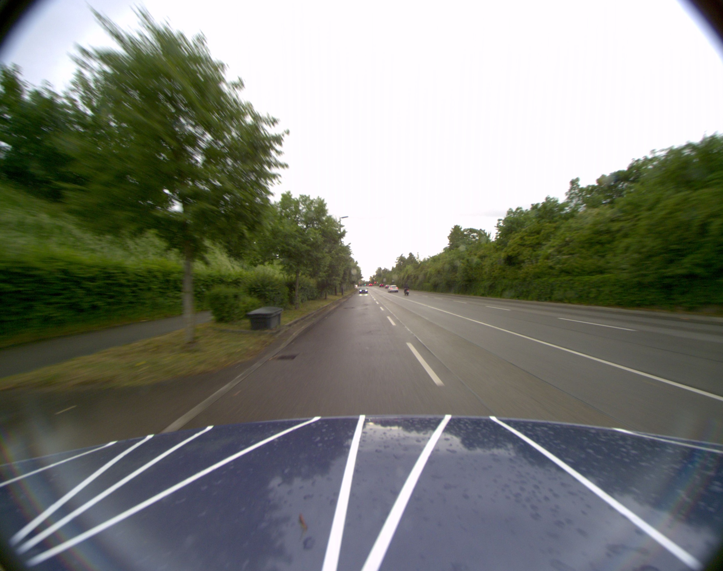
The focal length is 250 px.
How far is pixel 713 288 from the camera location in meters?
8.44

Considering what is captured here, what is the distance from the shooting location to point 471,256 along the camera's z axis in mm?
32315

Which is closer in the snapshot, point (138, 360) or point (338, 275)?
point (138, 360)

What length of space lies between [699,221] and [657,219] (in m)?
1.16

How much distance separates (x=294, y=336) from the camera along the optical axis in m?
8.10

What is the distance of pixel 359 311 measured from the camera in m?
16.7

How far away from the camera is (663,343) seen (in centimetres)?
638

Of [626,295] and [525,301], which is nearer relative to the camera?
[626,295]

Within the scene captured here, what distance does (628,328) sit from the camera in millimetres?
8262

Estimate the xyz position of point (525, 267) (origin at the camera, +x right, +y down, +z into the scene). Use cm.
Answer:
(1208, -157, 1892)

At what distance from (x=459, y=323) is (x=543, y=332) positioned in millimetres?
2895

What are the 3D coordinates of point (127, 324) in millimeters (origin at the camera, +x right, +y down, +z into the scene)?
(-7527, 1139, 8116)

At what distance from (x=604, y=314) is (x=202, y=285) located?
60.7ft

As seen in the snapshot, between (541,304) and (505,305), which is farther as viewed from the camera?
(505,305)

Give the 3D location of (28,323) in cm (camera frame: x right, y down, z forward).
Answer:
(-762, 80, 579)

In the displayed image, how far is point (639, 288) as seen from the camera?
10.6m

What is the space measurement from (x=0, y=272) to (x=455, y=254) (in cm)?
3842

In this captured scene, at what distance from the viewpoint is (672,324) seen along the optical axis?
8647 mm

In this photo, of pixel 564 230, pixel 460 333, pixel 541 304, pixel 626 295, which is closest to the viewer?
pixel 460 333

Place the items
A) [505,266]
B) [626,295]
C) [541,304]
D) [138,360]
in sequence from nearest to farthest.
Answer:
[138,360] → [626,295] → [541,304] → [505,266]

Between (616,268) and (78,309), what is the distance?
20.3 m

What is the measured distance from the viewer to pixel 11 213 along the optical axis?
9742mm

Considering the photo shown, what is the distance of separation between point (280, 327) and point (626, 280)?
1457 centimetres
